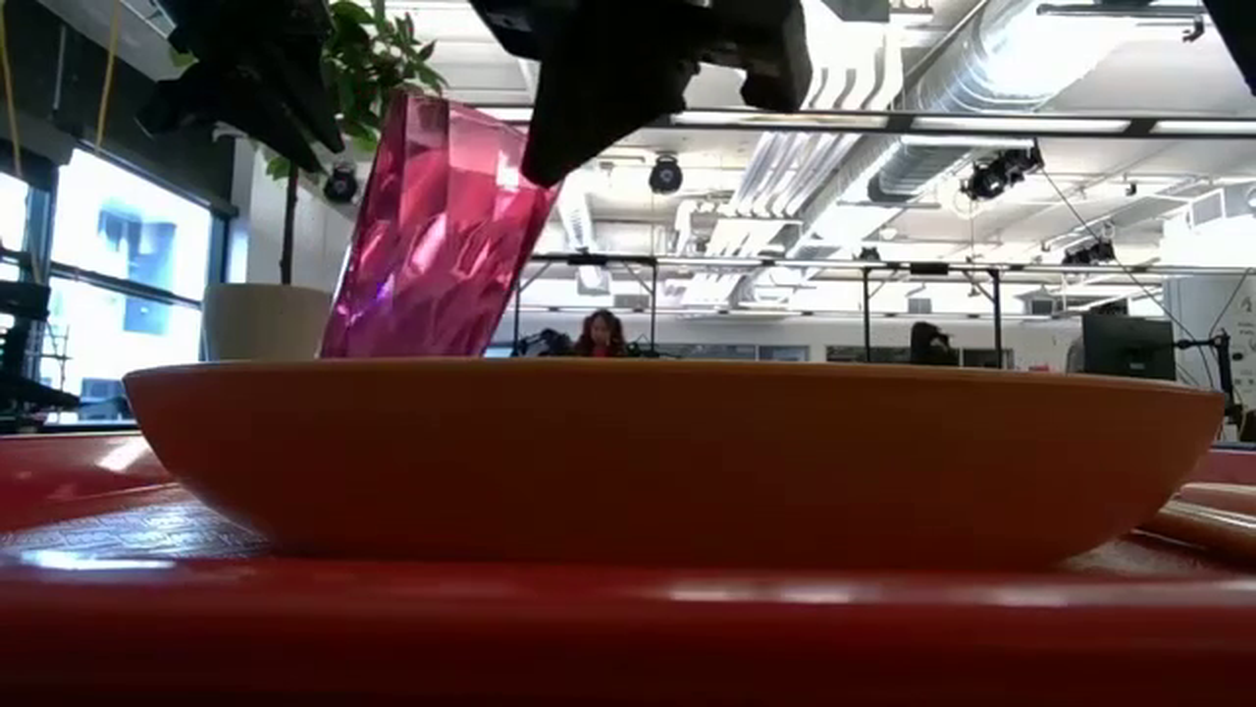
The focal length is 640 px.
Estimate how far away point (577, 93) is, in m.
0.29
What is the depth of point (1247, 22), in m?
0.37
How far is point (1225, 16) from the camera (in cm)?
37.6
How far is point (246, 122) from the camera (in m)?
0.42
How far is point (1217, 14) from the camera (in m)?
0.38
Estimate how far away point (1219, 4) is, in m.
0.38
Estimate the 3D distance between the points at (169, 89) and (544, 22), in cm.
30.4
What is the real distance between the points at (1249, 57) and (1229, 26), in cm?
2.2
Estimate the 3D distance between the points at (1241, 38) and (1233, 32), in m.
0.006
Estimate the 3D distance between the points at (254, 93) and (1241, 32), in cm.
61.5
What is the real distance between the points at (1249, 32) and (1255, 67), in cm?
2.1
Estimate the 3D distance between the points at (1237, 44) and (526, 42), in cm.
41.7
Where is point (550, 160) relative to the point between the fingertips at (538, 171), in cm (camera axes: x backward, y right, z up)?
0.5, 0.6, 0.4
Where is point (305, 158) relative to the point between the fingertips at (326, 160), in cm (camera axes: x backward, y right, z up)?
0.2, -1.4, 0.1
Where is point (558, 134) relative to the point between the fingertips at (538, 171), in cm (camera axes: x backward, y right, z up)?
0.8, 1.0, 1.4
